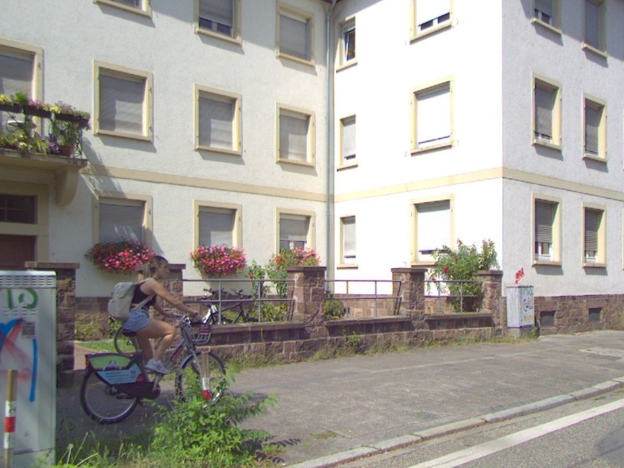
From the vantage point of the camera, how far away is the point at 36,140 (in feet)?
42.4

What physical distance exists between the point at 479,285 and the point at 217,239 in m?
7.02

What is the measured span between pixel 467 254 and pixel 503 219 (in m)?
1.16

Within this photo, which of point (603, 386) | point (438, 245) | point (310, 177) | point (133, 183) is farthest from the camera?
point (310, 177)

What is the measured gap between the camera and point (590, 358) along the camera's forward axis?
461 inches

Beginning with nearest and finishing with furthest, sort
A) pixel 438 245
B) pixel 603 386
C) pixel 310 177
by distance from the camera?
pixel 603 386 → pixel 438 245 → pixel 310 177

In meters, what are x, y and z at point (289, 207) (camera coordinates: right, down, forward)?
(-0.69, -0.75, 18.32)

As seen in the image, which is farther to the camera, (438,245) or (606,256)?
(606,256)

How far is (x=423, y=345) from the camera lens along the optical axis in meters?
12.7

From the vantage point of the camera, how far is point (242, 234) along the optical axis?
56.5 feet

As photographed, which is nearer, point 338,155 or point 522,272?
point 522,272

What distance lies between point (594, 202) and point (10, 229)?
15447mm

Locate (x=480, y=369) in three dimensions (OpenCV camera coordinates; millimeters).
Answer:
(2762, 2140, 10017)

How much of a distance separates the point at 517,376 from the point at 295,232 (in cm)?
1008

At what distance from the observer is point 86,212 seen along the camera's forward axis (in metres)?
14.4

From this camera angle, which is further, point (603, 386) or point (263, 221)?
point (263, 221)

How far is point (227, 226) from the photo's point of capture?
17116 mm

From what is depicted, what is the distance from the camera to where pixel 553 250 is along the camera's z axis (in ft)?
55.1

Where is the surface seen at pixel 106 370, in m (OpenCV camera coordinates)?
(-2.08, 1.33, 6.05)

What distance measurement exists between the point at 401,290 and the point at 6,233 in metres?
8.60

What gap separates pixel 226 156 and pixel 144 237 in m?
3.25

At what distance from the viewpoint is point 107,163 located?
581 inches

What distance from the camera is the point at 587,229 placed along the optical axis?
17604 millimetres
